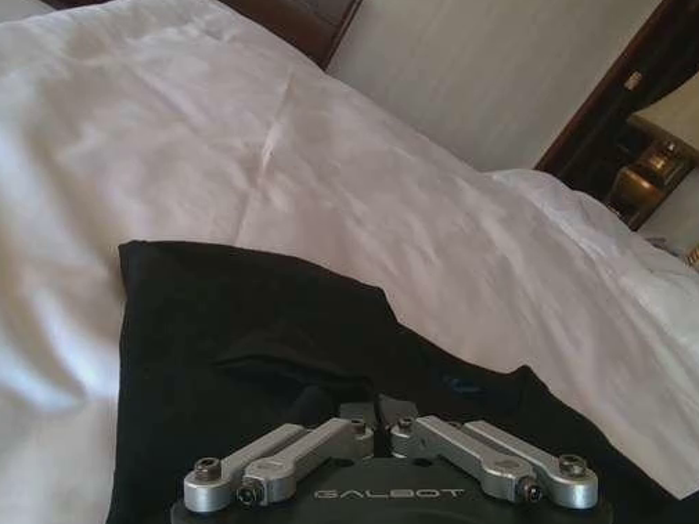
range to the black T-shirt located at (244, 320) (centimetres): 30.3
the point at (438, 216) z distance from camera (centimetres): 78.6
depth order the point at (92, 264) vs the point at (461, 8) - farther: point at (461, 8)
